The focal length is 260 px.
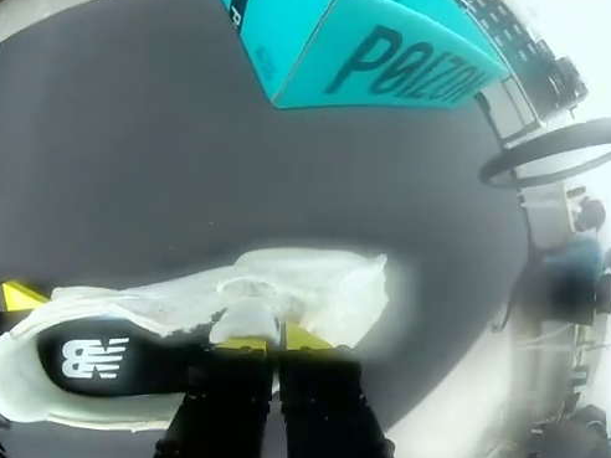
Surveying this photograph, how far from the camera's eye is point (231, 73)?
0.800 ft

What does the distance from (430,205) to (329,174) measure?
0.528ft

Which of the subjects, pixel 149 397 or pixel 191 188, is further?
pixel 191 188

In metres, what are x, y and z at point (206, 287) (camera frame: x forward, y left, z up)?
(0.155, 0.062, -0.037)

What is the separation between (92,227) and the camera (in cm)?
16.5

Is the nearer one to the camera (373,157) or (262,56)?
(262,56)

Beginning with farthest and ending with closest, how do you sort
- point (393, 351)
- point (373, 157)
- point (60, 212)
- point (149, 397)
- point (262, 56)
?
point (373, 157) → point (393, 351) → point (262, 56) → point (60, 212) → point (149, 397)

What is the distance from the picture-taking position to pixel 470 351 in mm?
330

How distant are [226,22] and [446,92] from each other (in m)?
0.34

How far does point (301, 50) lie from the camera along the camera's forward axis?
0.579 ft

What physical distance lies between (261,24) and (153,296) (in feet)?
0.86

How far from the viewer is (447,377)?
0.30m

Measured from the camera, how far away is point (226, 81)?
240 millimetres

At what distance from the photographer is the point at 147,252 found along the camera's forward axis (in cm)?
18.3

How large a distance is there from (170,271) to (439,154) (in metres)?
0.40

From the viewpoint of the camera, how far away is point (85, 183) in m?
0.17

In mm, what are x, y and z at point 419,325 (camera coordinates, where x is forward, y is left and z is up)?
(285, -141, -118)

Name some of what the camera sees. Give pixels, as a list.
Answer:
- tongue [244, 324]
